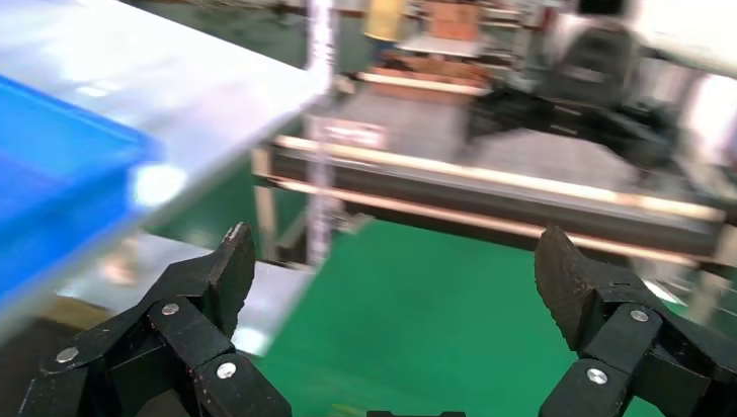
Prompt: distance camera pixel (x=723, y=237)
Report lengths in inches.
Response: approximately 32.7 inches

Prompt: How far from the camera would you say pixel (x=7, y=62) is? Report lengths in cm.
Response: approximately 54.3 centimetres

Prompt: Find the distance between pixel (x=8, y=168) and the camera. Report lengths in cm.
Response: approximately 36.5 centimetres

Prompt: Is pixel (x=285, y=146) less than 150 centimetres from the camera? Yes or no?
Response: yes

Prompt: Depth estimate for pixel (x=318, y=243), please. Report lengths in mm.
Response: approximately 822 millimetres

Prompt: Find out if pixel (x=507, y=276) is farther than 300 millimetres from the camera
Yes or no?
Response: yes

